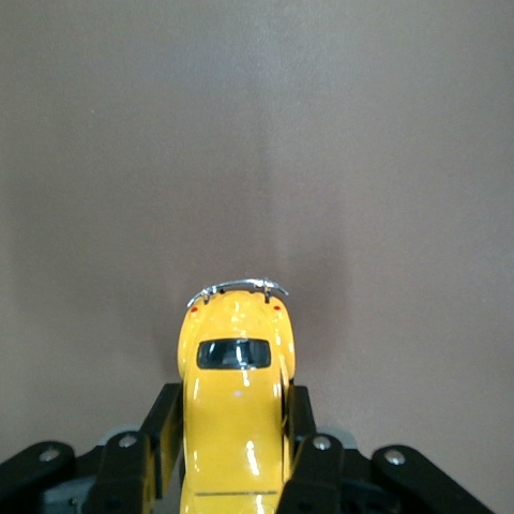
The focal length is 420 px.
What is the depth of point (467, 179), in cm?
17.6
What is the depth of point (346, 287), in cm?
17.6
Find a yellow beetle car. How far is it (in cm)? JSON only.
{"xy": [235, 356], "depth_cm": 14.7}
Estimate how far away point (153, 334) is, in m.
0.174
